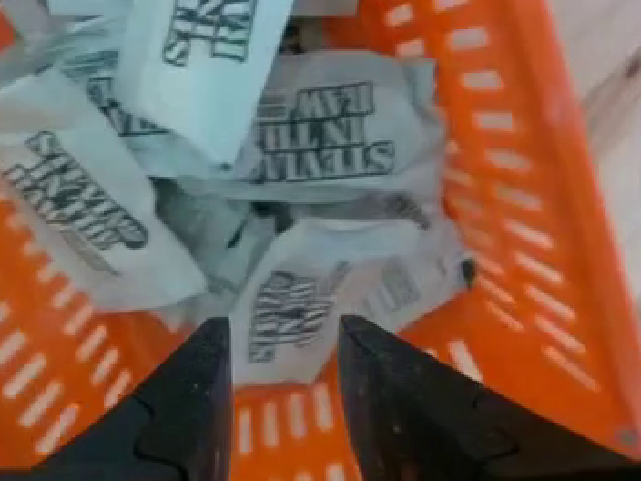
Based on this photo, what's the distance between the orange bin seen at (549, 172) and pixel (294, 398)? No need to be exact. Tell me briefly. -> Looks like 0.09m.
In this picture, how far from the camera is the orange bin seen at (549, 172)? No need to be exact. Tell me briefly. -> 0.10m.
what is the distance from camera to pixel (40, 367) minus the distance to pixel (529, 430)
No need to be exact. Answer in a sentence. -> The gap is 0.05m.
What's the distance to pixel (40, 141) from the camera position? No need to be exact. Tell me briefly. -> Looks like 0.11m.
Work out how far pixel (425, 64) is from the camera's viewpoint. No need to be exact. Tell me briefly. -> Around 0.12m.
